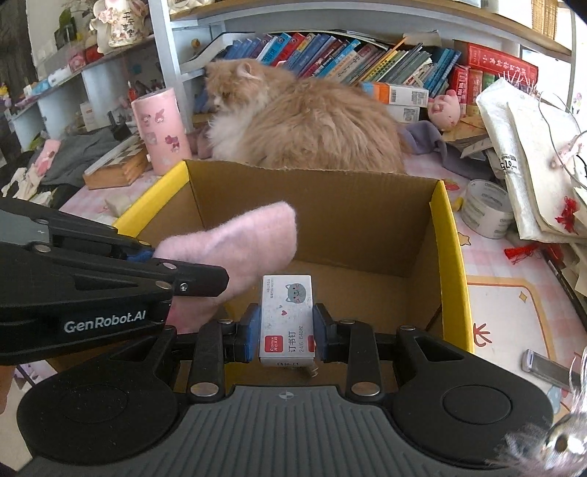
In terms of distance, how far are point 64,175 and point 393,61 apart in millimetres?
832

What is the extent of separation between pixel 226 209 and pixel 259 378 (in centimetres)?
16.5

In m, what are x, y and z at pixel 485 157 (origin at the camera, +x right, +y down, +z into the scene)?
(0.371, -0.161, 0.388)

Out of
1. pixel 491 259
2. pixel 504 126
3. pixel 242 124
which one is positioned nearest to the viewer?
pixel 491 259

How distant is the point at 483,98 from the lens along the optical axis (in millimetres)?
305

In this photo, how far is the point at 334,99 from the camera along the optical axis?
0.353m

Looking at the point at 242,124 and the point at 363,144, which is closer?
the point at 363,144

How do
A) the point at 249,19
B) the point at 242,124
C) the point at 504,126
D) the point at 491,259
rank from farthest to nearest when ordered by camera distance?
1. the point at 249,19
2. the point at 242,124
3. the point at 504,126
4. the point at 491,259

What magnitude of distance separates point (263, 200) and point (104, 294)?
0.193m

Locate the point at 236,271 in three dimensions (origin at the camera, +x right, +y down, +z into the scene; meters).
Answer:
(-0.029, 0.017, 0.168)

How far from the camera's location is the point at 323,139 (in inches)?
12.42

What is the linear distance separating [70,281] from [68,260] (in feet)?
0.049

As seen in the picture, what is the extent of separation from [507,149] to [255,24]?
2.316ft

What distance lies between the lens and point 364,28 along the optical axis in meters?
0.517

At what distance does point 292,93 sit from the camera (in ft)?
1.261

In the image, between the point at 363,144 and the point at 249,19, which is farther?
the point at 249,19

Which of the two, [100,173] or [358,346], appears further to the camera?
[100,173]

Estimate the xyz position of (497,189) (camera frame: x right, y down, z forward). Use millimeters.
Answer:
(312, -81, 306)

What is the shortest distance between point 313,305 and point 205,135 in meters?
0.495

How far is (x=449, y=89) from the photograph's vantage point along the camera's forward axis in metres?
0.458

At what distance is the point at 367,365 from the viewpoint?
0.215 ft

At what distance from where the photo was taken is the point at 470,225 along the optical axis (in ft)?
1.009

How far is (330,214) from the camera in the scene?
239mm
